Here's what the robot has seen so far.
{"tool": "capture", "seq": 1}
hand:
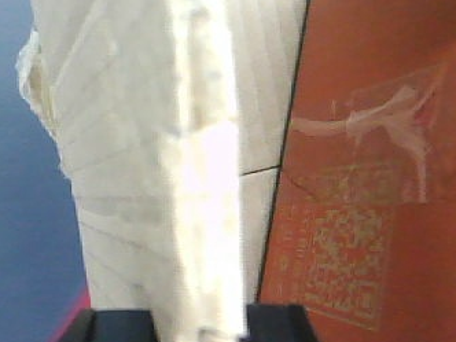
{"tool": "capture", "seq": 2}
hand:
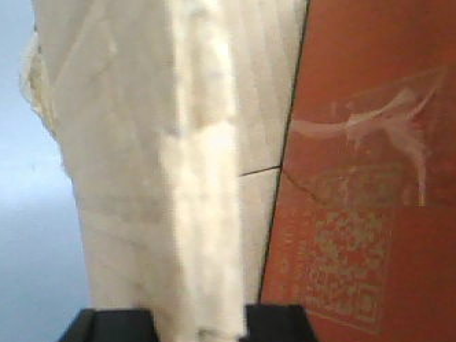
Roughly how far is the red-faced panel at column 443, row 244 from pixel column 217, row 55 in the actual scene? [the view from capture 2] Approx. 13.4 cm.
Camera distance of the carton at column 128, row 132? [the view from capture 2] Approx. 10.5 cm.
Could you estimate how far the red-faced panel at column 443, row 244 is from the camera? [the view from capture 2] Approx. 19.7 cm.
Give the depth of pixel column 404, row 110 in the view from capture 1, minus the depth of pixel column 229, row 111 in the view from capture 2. 14.9 cm.
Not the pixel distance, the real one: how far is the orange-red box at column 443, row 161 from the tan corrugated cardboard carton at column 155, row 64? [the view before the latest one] Approx. 14.4 cm.
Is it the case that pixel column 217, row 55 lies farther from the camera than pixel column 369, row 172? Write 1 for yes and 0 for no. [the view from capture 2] 0
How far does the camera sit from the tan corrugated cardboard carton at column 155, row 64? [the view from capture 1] Approx. 8.9 cm.
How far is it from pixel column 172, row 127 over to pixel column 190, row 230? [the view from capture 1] Approx. 1.3 cm.
